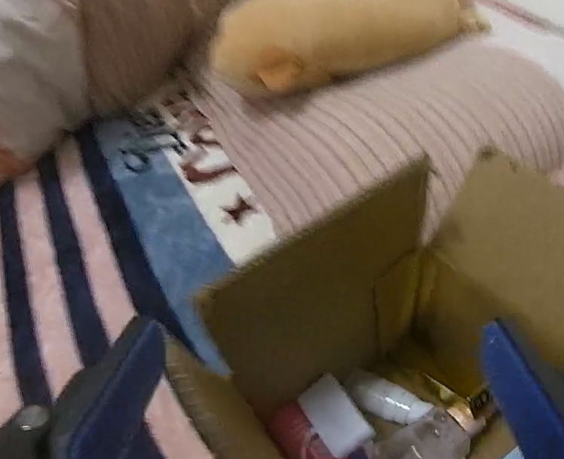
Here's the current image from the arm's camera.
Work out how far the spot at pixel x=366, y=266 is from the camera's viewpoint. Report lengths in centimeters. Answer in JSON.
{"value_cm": 24}

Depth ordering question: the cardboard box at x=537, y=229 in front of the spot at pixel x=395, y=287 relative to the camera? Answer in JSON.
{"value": true}

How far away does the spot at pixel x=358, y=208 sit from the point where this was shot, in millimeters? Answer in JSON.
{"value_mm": 203}

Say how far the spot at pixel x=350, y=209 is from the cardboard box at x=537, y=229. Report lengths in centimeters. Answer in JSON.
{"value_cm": 10}

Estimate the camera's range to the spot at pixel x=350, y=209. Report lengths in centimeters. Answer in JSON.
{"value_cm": 20}

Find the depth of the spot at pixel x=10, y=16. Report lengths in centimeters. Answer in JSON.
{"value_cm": 39}

